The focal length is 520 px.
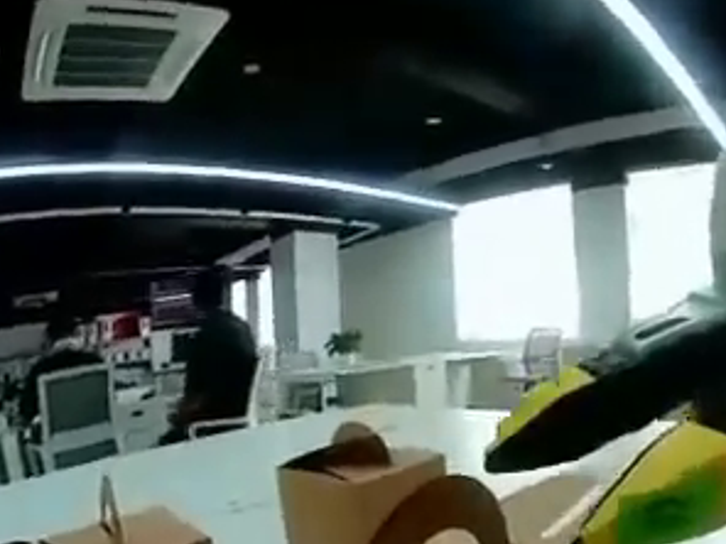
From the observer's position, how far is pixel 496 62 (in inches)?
120.45

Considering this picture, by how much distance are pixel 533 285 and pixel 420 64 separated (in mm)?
2498

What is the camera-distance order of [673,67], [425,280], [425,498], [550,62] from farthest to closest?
[425,280] → [550,62] → [673,67] → [425,498]

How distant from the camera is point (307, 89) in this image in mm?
3277

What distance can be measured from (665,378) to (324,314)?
5.604 meters

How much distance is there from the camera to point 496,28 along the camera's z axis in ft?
8.790

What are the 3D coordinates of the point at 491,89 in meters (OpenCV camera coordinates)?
(0.792, -1.318, 3.409)

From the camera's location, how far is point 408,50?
290.8 cm

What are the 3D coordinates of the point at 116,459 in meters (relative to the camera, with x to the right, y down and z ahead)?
(-0.522, 0.325, 0.926)

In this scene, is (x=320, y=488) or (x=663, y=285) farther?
(x=663, y=285)

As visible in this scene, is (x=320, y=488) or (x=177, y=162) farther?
(x=177, y=162)

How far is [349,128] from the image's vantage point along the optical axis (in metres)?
3.915

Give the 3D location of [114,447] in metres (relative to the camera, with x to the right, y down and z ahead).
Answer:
(-1.309, 0.752, 2.323)

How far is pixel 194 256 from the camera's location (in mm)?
6082

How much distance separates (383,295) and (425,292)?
1.793 ft

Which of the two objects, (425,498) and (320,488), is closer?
(425,498)

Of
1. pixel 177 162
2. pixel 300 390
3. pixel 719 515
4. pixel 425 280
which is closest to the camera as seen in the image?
pixel 719 515

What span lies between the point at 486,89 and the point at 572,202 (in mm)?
1638

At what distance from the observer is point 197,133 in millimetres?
3578

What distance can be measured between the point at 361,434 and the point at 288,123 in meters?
3.620

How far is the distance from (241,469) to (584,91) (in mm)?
3485

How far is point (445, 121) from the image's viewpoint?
3.884 meters

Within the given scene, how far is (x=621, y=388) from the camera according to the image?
158 mm
